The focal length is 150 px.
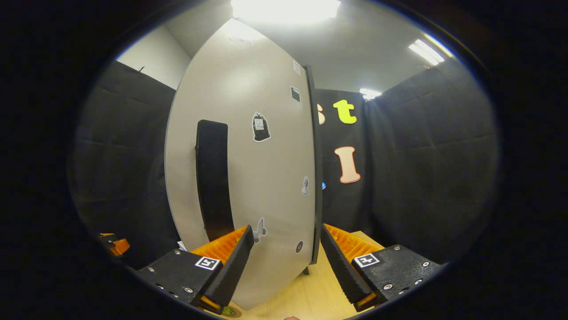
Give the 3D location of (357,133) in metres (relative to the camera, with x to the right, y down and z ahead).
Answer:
(0.592, -0.277, 1.013)

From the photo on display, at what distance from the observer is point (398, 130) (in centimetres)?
72.8

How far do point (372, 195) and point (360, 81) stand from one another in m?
1.537

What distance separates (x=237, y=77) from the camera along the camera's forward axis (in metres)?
0.180

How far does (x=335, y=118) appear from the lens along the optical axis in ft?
3.426

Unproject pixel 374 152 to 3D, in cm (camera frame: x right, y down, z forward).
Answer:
(69.4, -9.3, 93.1)

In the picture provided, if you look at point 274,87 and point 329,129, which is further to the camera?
point 329,129

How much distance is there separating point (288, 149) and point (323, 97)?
1.069 meters

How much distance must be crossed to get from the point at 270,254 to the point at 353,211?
2.832 ft

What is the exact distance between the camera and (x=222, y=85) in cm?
16.0

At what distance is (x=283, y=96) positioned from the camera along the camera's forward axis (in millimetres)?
287

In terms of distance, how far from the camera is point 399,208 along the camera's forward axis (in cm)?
64.9

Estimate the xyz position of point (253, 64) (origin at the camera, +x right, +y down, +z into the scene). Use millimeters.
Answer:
(-61, -219, 207)

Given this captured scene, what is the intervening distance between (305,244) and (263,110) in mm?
402

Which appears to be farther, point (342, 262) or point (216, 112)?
point (216, 112)

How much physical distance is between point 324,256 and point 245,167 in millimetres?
648

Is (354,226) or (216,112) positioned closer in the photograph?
(216,112)

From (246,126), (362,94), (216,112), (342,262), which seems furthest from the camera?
(362,94)

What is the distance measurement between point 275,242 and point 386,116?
3.787 feet

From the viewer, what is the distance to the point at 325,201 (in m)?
0.909

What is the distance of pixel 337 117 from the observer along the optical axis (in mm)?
1048

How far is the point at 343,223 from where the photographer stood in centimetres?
87.3

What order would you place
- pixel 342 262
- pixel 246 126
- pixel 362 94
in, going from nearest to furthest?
pixel 342 262, pixel 246 126, pixel 362 94
